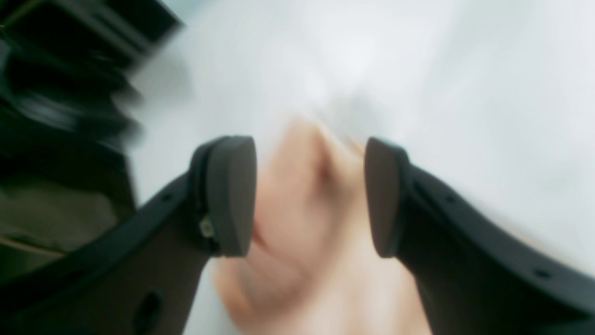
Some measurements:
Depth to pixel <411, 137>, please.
Looks like 29.6 cm.
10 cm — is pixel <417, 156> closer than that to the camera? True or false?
False.
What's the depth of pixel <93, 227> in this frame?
Roughly 81.4 cm.
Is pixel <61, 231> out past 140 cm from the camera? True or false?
False.
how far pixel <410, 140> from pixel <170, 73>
It's about 39.7 cm.
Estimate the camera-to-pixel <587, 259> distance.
Pixel <587, 259> sits about 20.9 cm away.
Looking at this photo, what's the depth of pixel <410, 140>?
I'd say 29.5 cm.
